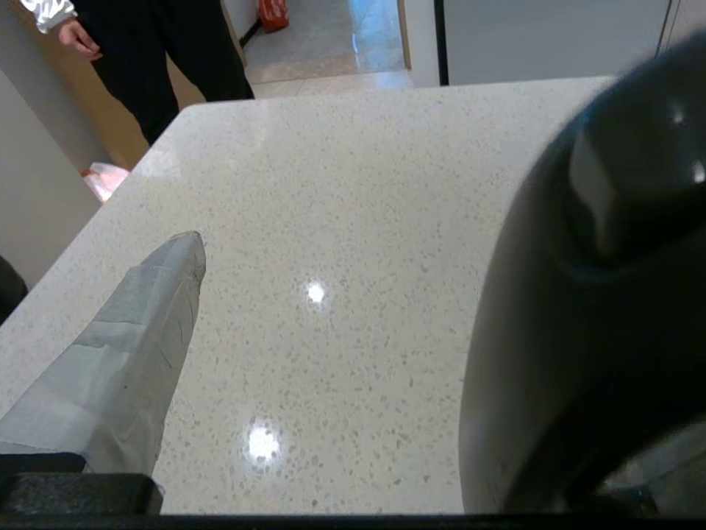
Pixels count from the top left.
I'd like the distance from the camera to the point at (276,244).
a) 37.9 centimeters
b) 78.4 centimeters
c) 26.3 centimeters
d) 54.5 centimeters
a) 37.9 centimeters

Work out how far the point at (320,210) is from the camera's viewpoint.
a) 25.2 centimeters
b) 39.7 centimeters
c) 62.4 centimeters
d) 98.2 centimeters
b) 39.7 centimeters

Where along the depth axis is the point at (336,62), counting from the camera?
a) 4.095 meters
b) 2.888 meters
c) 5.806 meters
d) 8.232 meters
b) 2.888 meters

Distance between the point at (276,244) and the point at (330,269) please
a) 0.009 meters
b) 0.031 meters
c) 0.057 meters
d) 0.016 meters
c) 0.057 meters

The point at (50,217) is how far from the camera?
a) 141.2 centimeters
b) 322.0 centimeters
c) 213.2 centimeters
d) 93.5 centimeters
a) 141.2 centimeters

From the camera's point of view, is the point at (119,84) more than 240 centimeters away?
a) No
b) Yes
a) No

